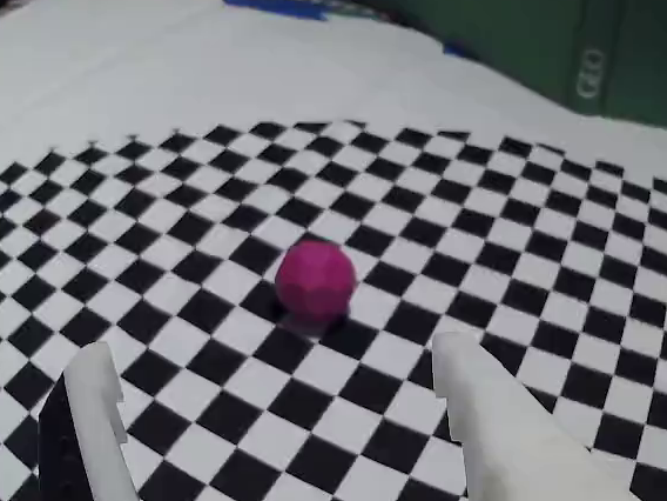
pixel column 342, row 175 distance from viewpoint (centimeters) = 35.6
pixel column 382, row 315 distance from viewpoint (centimeters) = 27.9
pixel column 209, row 0 distance from viewpoint (centimeters) = 57.9
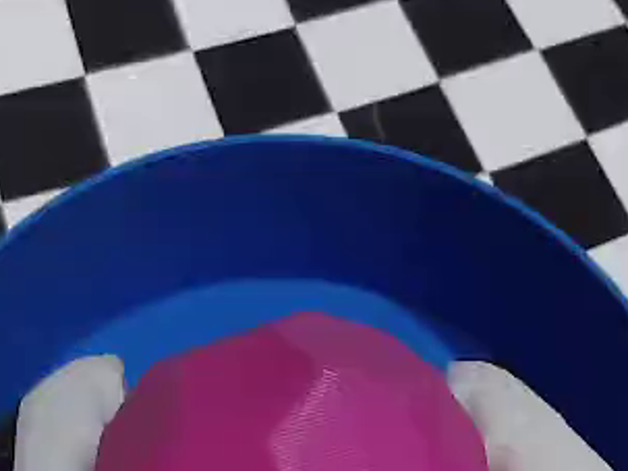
pixel column 506, row 353 distance from viewpoint (centimeters) = 16.9
pixel column 61, row 285 distance from viewpoint (centimeters) = 15.8
pixel column 38, row 160 distance from viewpoint (centimeters) = 18.9
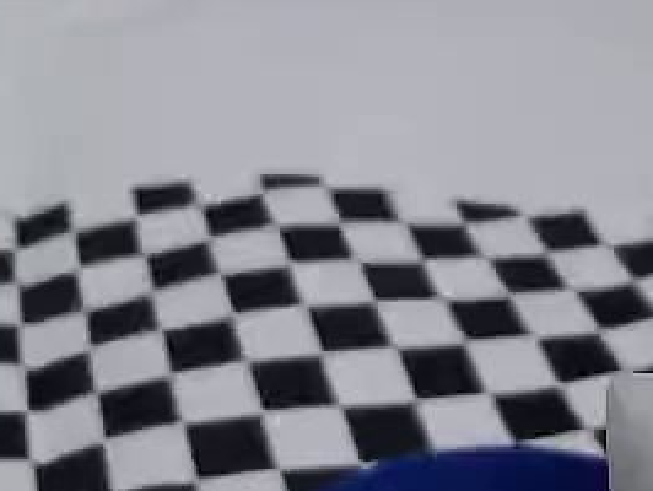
pixel column 254, row 69 distance from viewpoint (centimeters) = 51.2
pixel column 470, row 143 distance from viewpoint (centimeters) = 46.6
pixel column 602, row 146 distance from viewpoint (centimeters) = 46.4
